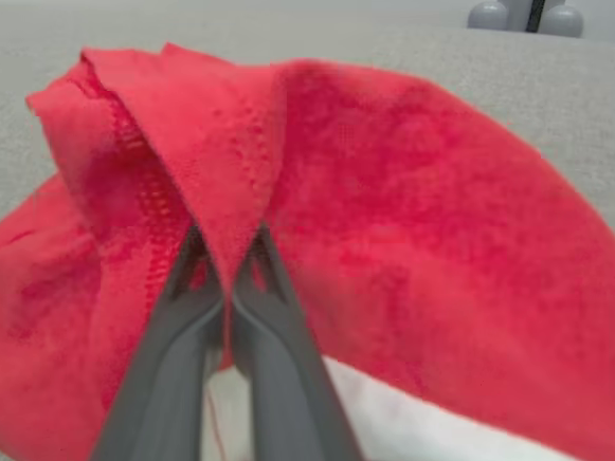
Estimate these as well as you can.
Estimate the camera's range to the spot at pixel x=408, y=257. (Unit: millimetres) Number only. 147
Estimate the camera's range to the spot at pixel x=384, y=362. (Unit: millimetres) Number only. 137
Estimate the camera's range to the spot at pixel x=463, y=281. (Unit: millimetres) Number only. 148
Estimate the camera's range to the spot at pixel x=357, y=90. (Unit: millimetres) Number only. 138
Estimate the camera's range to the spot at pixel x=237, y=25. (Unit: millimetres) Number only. 358
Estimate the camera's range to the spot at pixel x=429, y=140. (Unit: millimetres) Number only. 146
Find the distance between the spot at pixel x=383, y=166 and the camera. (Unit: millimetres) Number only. 146
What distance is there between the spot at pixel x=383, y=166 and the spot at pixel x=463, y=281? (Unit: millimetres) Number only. 38
